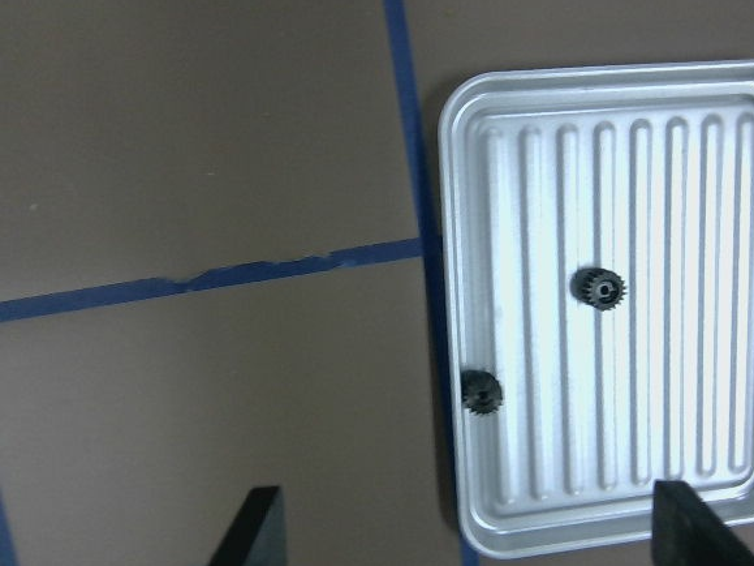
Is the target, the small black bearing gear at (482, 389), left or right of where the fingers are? right
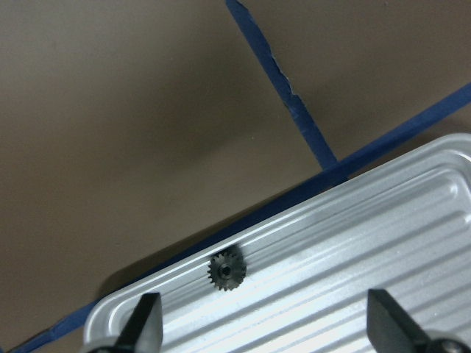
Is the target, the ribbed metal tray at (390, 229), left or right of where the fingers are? right
